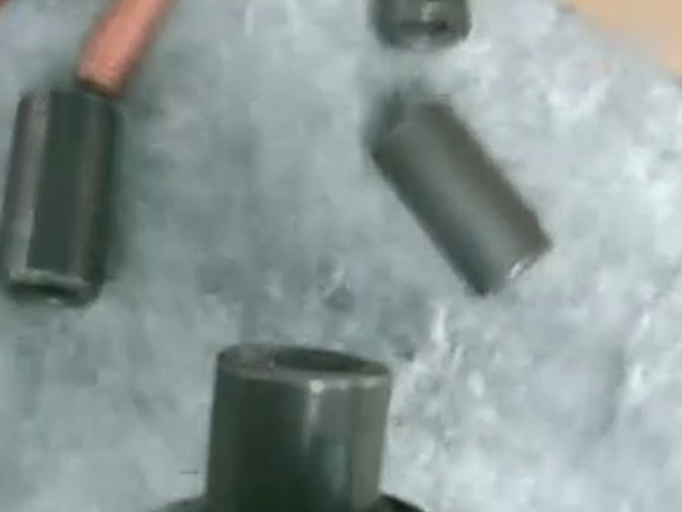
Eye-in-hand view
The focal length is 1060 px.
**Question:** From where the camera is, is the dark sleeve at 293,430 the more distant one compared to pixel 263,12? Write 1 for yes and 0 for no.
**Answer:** 0

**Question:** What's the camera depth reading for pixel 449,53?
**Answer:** approximately 21.3 centimeters

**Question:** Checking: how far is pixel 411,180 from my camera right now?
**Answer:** approximately 19.6 centimeters

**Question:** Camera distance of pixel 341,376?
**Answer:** approximately 10.8 centimeters

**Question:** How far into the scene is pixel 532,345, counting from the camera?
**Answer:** approximately 20.0 centimeters

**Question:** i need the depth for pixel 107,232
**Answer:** approximately 18.5 centimeters

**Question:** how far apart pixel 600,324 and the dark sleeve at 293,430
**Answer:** approximately 11.2 centimeters

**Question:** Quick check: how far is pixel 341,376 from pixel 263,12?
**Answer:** approximately 11.7 centimeters

